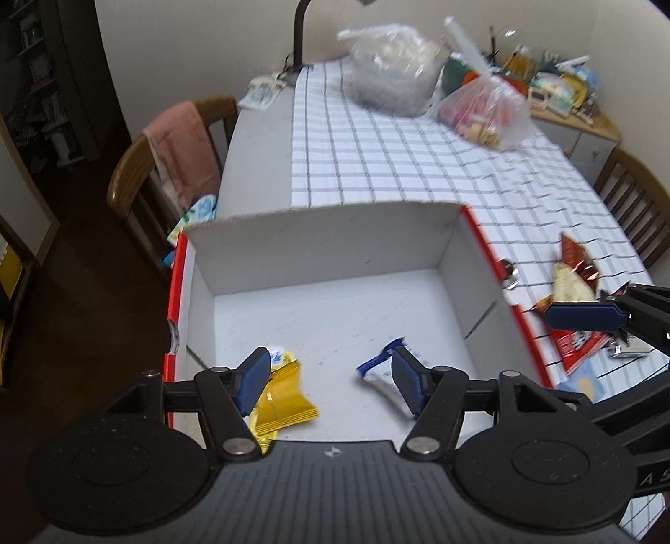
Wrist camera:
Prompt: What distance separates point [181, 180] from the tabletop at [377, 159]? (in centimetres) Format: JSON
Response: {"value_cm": 45.9}

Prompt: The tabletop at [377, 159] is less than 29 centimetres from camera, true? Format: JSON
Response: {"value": false}

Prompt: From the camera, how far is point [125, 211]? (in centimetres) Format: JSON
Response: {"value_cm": 47.7}

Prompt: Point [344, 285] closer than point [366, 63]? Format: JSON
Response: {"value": true}

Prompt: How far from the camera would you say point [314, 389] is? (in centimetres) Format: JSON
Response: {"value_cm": 28.5}

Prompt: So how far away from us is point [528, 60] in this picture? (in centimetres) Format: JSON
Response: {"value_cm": 65.1}

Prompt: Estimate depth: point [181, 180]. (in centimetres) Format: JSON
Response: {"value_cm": 65.3}

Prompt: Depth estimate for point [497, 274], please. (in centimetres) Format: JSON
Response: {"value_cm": 24.6}

